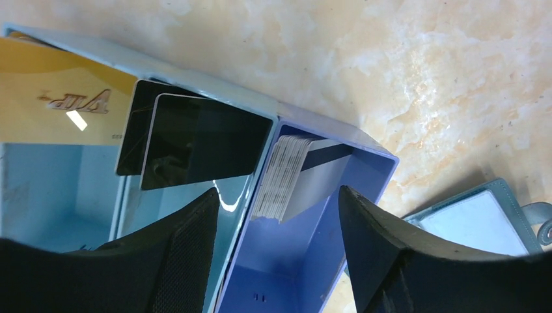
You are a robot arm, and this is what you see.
distance camera point (132,235)
[A] 4.6 centimetres
[B] 8.3 centimetres
[B]
Now find how far point (99,160) is from point (327,54).
[A] 21.0 centimetres
[B] 83.6 centimetres
[C] 166.5 centimetres
[D] 41.9 centimetres
[A]
Could you estimate how far point (327,54) is from the camera?
[A] 21.1 centimetres
[B] 11.1 centimetres
[C] 5.8 centimetres
[A]
How far into the scene is point (99,160), counting from the camera?
[A] 215.3 centimetres
[B] 24.1 centimetres
[C] 50.0 centimetres
[D] 103.8 centimetres
[B]
In this picture, how far from the camera is point (239,257)?
[A] 13.8 centimetres
[B] 26.8 centimetres
[B]
What is the distance between the camera and point (335,19)?
[A] 10.2 centimetres
[B] 79.3 centimetres
[C] 40.1 centimetres
[D] 20.3 centimetres
[D]
Depth estimate for point (413,219), please.
[A] 17.3 centimetres
[B] 25.3 centimetres
[B]
What's the camera's distance to point (524,170)?
[A] 24.0 centimetres
[B] 15.0 centimetres
[A]
